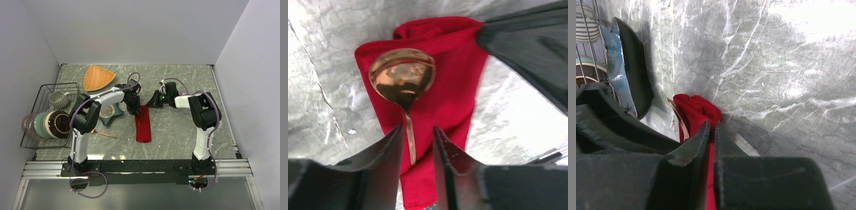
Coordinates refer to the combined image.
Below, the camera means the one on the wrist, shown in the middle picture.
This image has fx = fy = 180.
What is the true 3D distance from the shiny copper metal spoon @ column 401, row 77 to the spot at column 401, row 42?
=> 0.020 m
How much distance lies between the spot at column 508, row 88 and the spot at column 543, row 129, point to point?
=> 0.182 m
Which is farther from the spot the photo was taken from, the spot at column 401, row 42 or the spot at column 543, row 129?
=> The spot at column 543, row 129
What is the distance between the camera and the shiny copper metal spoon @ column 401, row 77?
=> 0.105 m
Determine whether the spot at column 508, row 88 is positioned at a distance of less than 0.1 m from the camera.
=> No
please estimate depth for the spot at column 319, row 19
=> 0.093 m
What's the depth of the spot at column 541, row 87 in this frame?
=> 0.116 m
